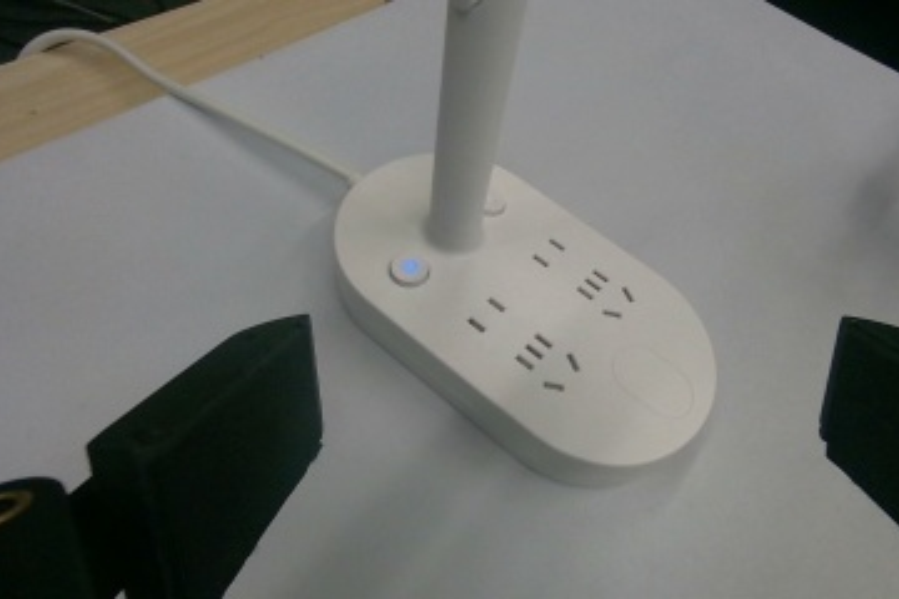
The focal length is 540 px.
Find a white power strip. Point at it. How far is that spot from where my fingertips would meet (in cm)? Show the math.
Where the fingertips would meet: at (565, 335), depth ≈ 11.4 cm
White power strip: at (543, 330), depth ≈ 21.8 cm
Ahead = object depth - fingertip depth = 21.8 - 11.4 = 10.4 cm
Right of the fingertips ≈ 0.0 cm
Down from the fingertips ≈ 0.5 cm
Straight-line distance = sqrt(ahead^2 + right^2 + down^2) = sqrt(10.4^2 + 0.0^2 + 0.5^2) = 10.4 cm
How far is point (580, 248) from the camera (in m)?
0.24
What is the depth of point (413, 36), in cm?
35.6
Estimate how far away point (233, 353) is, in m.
0.08
